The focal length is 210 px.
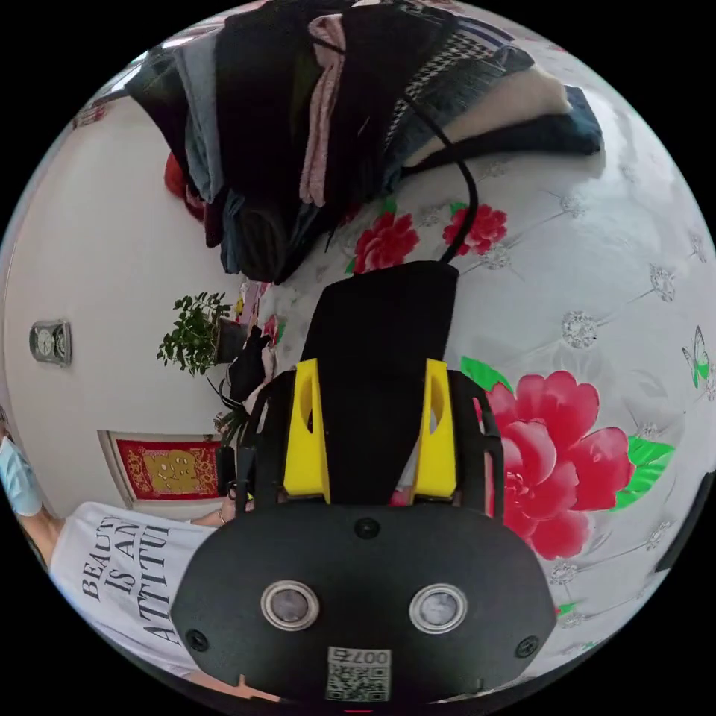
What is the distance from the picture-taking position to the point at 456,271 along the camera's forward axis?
0.226 m

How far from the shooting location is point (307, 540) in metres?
0.041

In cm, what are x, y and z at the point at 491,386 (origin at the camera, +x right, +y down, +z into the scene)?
(13.5, 2.1, 18.6)

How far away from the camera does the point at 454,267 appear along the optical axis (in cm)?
23.0

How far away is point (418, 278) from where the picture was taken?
253 mm

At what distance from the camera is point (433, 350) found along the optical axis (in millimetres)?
233

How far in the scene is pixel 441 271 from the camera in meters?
0.236

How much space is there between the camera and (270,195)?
33.0cm

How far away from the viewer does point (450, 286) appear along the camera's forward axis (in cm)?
22.9

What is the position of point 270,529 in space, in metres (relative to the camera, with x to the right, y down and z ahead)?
(-0.023, 0.043, 0.042)

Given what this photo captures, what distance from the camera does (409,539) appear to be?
41 millimetres
